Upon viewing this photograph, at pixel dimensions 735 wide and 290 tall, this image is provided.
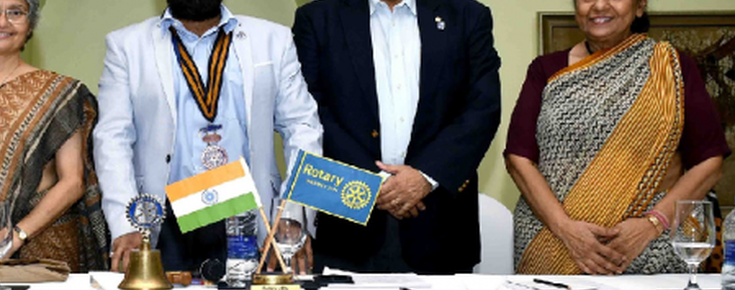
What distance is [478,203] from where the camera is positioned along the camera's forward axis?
115 inches

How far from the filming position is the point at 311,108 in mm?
2412

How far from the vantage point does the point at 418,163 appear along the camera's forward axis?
246 cm

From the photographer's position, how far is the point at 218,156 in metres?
2.28

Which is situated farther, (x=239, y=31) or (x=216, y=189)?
(x=239, y=31)

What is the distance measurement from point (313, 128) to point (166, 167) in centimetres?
39

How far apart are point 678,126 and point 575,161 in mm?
253

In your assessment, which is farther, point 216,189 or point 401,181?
point 401,181

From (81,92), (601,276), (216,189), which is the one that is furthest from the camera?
(81,92)

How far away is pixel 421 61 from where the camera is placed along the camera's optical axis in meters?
2.58

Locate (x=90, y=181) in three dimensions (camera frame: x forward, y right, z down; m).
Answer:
(2.45, -0.75, 0.10)

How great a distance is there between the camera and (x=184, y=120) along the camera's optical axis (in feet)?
7.71

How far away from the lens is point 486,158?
14.1 ft

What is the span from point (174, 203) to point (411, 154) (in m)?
1.02

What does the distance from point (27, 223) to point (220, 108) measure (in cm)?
57

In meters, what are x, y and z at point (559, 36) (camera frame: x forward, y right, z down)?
(4.35, 0.85, -0.48)

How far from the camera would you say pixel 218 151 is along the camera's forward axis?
7.47ft

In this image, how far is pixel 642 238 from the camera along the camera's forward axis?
2.24 meters

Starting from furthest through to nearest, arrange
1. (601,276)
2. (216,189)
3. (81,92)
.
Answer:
(81,92) > (601,276) > (216,189)

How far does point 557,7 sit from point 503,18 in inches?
9.9

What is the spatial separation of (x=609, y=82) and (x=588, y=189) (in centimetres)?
29

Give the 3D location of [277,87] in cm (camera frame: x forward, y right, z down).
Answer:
(241, -23, -15)

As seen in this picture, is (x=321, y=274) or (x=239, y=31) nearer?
(x=321, y=274)
